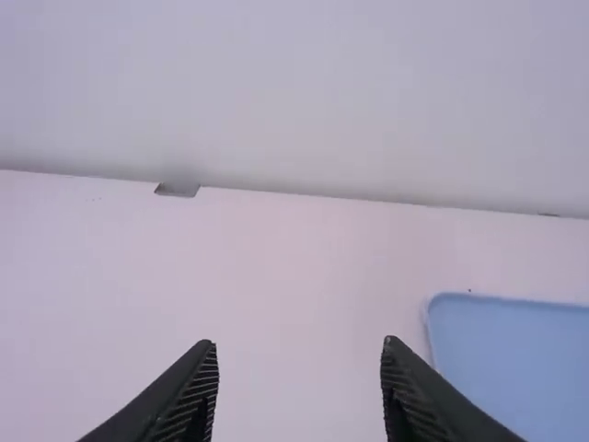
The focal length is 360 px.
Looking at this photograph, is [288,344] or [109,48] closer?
[288,344]

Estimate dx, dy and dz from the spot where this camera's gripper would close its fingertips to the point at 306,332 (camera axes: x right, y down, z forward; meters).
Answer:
(0.011, 0.077, 0.281)

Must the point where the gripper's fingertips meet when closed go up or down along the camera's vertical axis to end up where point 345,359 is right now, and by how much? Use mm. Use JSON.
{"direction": "down", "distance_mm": 97}

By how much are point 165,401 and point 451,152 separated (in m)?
0.527

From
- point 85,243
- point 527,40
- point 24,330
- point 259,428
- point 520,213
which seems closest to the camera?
point 259,428

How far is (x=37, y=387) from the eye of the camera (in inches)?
12.70

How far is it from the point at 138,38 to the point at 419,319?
482mm

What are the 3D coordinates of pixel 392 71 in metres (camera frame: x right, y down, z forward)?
(0.121, -0.193, 0.450)

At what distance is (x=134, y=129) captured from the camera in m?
0.542

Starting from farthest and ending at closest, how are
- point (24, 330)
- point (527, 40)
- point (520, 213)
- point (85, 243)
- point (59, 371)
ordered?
point (520, 213) → point (85, 243) → point (527, 40) → point (24, 330) → point (59, 371)

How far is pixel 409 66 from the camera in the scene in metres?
0.444

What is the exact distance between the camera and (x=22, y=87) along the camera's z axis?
51.8 centimetres

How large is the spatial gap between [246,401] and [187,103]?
0.393 meters

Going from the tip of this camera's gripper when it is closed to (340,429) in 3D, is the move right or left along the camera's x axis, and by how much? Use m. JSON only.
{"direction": "right", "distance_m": 0.038}

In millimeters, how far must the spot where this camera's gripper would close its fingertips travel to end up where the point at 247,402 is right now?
259

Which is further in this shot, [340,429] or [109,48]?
[109,48]

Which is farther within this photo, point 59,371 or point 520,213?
point 520,213

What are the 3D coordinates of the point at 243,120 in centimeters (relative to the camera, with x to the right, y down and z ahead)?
(-7.4, -15.0, 51.4)

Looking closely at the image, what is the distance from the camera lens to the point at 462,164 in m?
0.519

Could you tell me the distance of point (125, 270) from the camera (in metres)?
0.431

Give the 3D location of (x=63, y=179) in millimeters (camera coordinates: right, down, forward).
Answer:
(-371, -74, 571)

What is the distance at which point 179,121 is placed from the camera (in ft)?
1.723

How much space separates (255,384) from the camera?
0.332 m

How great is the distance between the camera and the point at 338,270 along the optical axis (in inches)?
17.42

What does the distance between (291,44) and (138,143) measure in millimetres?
281

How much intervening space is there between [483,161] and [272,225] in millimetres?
314

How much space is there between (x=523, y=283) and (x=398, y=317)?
0.173 m
